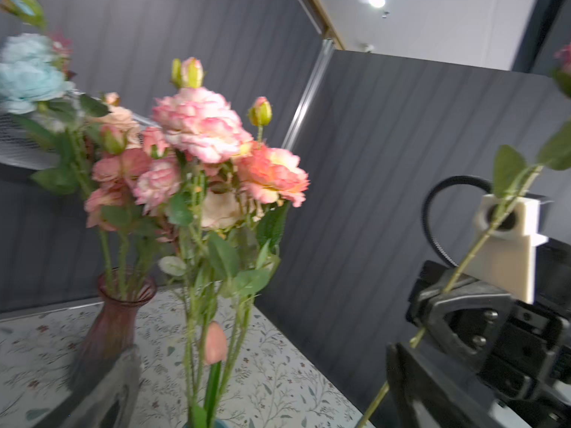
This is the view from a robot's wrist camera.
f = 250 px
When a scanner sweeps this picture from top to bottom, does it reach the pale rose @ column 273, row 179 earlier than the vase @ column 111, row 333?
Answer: Yes
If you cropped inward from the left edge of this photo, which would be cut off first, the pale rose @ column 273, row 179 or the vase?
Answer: The vase
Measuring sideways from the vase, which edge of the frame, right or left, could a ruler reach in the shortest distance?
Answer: Left
